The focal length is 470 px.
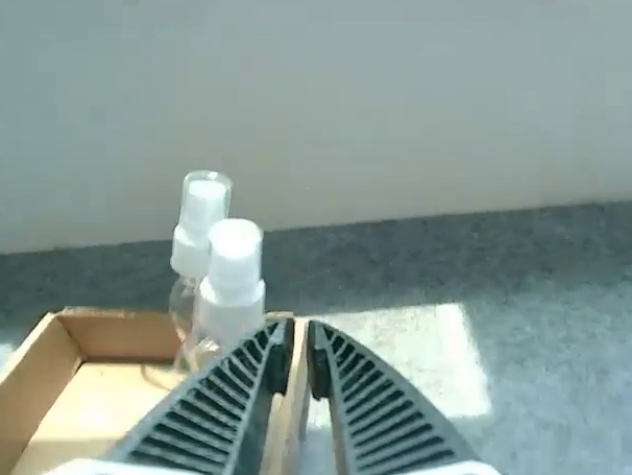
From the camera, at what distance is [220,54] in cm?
31.3

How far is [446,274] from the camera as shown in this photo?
1.119 ft

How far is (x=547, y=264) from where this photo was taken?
0.340 metres

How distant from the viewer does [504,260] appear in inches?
13.69

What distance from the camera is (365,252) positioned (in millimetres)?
370

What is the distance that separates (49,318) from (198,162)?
5.85 inches

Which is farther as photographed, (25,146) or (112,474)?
(25,146)

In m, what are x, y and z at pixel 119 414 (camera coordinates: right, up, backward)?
(-0.111, -0.100, -0.270)

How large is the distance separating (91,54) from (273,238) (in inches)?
7.16

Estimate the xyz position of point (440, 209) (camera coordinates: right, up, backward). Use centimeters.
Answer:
(10.6, 2.4, -39.6)

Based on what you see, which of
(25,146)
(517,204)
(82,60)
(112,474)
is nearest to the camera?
(112,474)

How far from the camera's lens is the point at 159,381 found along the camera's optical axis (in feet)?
0.935

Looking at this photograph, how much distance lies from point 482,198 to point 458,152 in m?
0.052

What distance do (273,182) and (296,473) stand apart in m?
0.215

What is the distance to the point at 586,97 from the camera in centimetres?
33.6

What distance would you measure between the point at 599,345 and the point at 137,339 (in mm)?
279

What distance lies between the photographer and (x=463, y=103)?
1.106ft

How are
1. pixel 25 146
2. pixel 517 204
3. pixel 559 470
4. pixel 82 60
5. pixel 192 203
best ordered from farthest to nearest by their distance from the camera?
1. pixel 517 204
2. pixel 25 146
3. pixel 82 60
4. pixel 559 470
5. pixel 192 203

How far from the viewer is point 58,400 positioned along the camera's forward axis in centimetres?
28.0

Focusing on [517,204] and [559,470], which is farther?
[517,204]

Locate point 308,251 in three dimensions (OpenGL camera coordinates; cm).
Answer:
(-0.6, -1.1, -37.6)

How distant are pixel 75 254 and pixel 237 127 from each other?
0.586ft

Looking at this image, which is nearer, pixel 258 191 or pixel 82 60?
pixel 82 60
